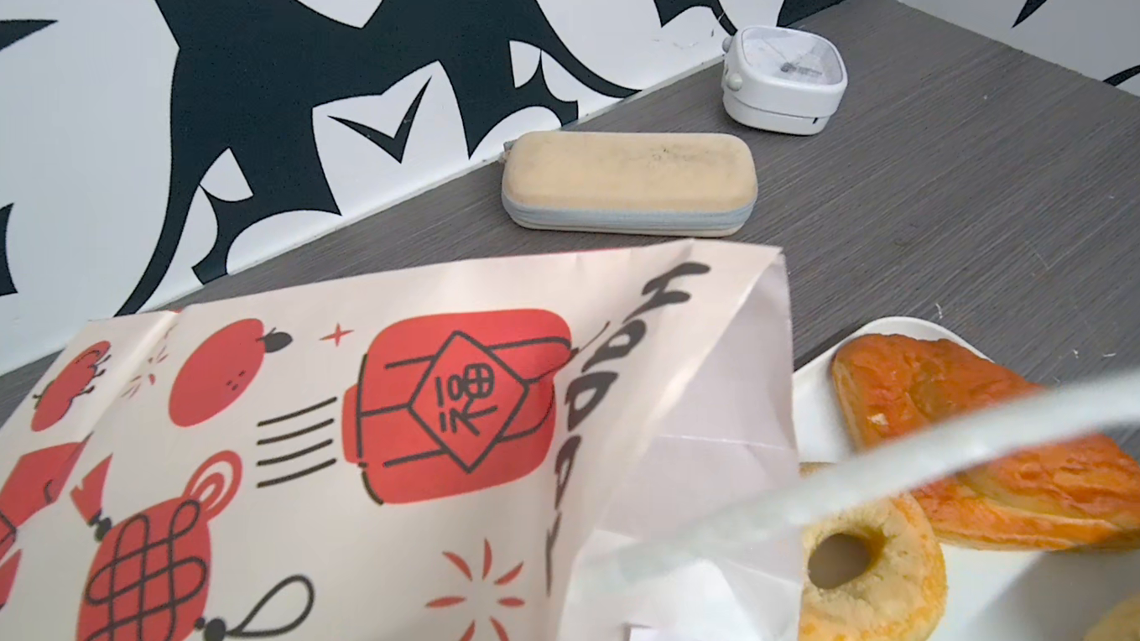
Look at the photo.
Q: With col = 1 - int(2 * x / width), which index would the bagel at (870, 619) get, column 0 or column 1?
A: column 0
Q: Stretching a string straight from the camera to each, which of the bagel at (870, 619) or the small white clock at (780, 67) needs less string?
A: the bagel
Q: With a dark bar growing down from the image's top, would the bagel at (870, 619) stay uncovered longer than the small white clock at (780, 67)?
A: yes
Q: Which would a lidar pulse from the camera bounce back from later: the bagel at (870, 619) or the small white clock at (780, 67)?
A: the small white clock
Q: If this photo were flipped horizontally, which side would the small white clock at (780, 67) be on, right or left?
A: left
